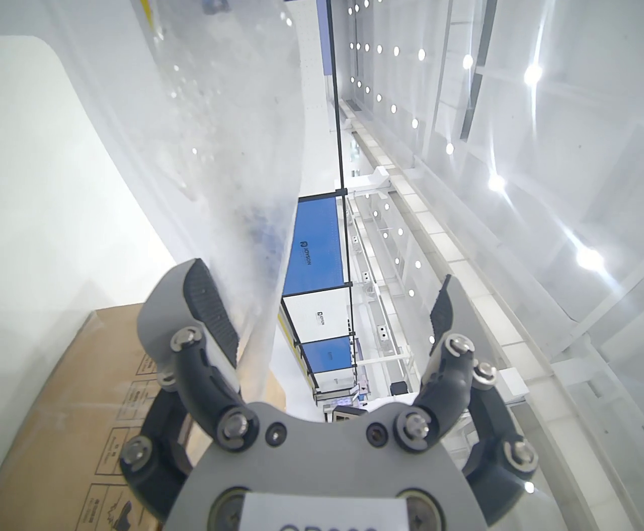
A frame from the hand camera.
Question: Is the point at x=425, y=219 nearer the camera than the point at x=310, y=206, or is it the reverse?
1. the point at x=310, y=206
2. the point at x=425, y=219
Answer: 1. the point at x=310, y=206

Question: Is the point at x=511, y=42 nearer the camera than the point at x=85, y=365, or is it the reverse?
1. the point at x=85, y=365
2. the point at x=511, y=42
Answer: 1. the point at x=85, y=365

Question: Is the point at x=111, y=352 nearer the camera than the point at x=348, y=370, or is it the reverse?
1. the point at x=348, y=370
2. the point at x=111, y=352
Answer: 2. the point at x=111, y=352

